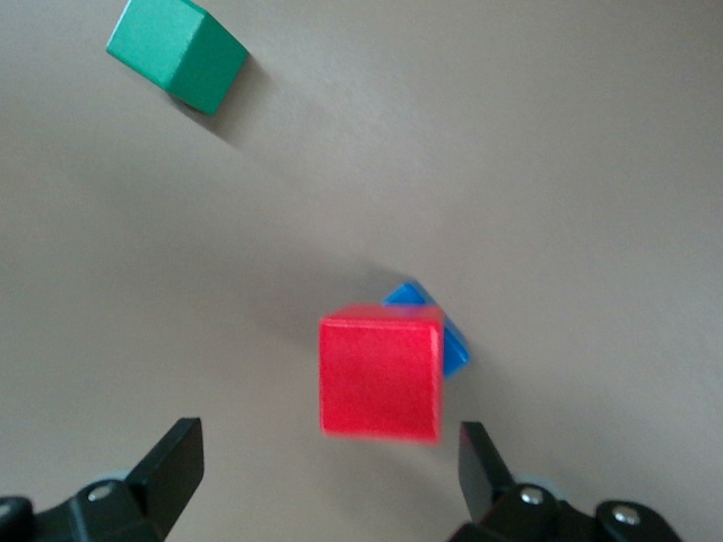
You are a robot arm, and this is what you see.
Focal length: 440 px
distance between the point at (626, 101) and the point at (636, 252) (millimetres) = 88
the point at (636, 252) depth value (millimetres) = 255
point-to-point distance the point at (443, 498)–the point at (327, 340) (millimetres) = 174
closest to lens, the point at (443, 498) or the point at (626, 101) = point at (626, 101)
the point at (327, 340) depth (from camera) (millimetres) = 185
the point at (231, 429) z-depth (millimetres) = 319
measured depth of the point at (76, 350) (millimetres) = 342
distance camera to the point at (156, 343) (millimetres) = 327
